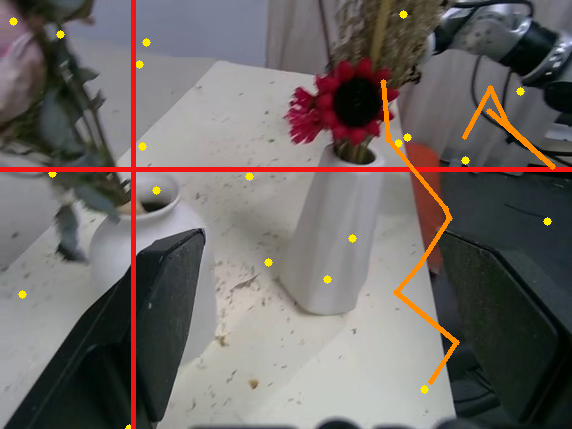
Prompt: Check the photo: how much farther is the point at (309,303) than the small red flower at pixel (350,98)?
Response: I'd say 9.0 centimeters.

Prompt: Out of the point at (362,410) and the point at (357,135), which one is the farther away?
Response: the point at (362,410)

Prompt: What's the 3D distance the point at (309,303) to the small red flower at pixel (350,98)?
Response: It comes to 16.6 centimeters.

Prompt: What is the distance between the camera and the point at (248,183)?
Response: 43.6 centimeters, roughly.

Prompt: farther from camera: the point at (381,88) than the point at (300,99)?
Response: nope

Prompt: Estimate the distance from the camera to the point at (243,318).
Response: Its depth is about 29.4 centimeters.

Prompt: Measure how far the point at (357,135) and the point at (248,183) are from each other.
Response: About 24.5 centimeters, straight-line.

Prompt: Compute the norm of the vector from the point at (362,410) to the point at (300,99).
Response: Roughly 22.3 centimeters.

